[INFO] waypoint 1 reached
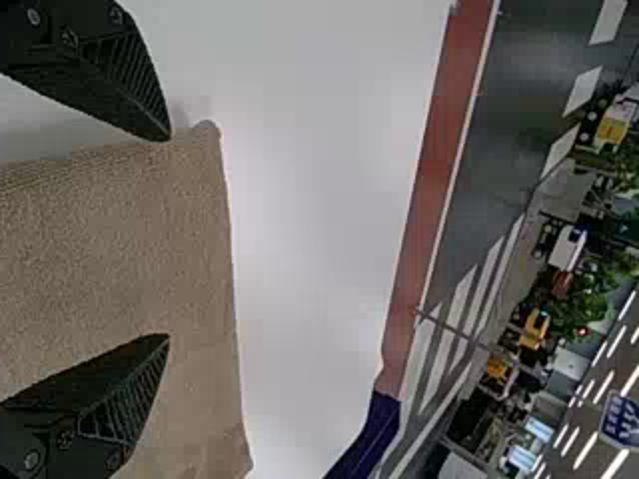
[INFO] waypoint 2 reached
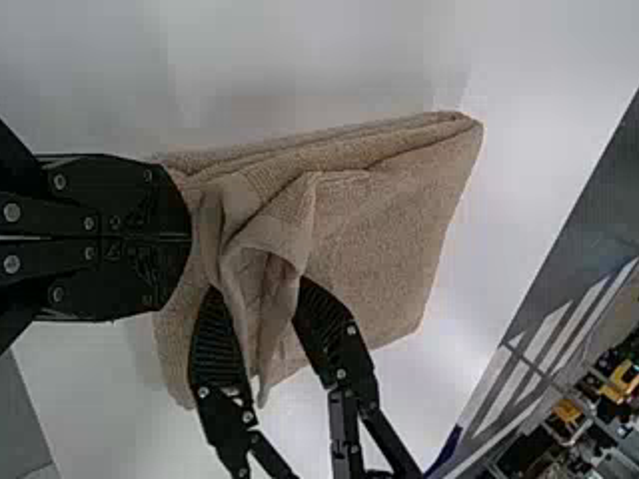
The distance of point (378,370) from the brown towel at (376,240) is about 0.23 m.
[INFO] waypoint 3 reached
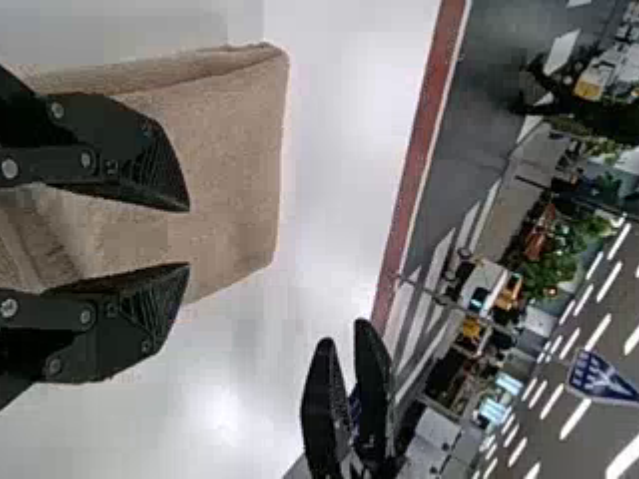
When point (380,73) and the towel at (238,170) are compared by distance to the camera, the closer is the towel at (238,170).
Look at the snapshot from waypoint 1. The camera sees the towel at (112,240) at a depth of 0.26 m.
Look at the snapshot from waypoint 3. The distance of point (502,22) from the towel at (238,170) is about 3.86 m.
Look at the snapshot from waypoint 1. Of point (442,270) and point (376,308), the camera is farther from point (442,270).
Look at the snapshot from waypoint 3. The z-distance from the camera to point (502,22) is 3.41 m.
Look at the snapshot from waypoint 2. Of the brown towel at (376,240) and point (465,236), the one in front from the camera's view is the brown towel at (376,240).
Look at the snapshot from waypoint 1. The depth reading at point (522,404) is 8.40 m.
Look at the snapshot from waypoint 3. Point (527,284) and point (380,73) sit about 10.26 m from each other.
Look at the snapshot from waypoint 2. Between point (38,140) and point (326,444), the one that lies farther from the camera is point (326,444).
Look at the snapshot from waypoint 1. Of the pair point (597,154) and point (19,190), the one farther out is point (597,154).
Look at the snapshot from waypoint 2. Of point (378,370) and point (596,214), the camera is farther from point (596,214).
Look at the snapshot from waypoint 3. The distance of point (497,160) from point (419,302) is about 2.07 m.
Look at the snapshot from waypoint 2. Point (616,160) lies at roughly 2.96 m from the camera.
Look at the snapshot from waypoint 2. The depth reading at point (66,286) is 0.13 m.
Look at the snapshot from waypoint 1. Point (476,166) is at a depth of 3.50 m.
